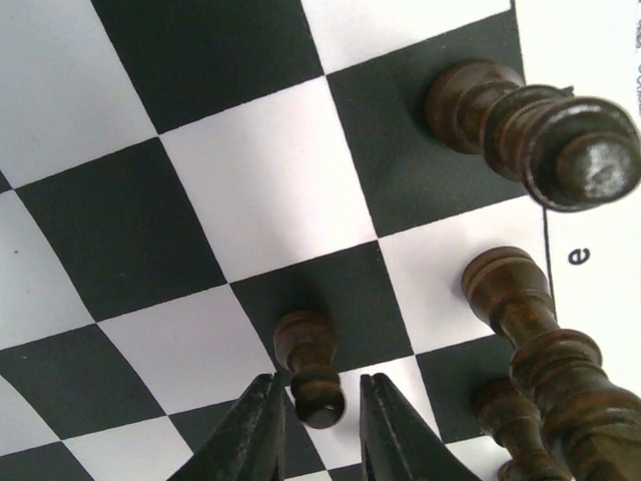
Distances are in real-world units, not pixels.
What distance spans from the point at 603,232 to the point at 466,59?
5.2 centimetres

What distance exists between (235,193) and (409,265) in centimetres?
4.4

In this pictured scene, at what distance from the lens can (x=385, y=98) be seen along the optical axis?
0.087 meters

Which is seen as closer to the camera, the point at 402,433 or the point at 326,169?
the point at 402,433

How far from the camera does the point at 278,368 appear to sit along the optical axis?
0.118 metres

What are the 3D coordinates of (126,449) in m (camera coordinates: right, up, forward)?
(-0.060, -0.065, 0.133)

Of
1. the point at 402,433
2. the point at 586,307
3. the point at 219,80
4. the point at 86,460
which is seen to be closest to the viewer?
the point at 402,433

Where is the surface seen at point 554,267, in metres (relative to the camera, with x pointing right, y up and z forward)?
(0.056, -0.006, 0.104)

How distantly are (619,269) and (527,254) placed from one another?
24mm

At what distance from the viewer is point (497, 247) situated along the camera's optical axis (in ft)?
0.334

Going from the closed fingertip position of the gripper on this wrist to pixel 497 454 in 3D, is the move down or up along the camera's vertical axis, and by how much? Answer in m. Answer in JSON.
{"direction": "down", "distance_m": 0.032}

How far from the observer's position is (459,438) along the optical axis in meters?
0.131

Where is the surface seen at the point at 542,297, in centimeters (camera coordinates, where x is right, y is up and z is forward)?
(4.6, -1.2, 9.1)

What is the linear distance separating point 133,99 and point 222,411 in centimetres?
8.8

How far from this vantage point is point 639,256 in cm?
10.3

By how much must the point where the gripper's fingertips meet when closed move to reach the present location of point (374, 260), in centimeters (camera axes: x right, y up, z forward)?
(1.2, 3.0, 0.8)

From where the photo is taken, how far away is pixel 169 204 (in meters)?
0.097

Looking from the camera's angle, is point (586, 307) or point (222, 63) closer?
point (222, 63)

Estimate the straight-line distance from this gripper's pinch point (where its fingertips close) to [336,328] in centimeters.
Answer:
2.1

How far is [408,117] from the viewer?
3.50 inches

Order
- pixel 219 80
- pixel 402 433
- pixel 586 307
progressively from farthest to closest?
pixel 586 307 → pixel 219 80 → pixel 402 433

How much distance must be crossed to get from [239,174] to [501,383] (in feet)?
0.292

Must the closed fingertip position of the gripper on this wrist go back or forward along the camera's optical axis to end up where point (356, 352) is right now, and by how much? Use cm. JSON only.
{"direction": "forward", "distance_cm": 2.1}

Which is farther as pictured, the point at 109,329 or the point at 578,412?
the point at 109,329

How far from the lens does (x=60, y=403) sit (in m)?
0.124

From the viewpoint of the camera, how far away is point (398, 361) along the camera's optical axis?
117 millimetres
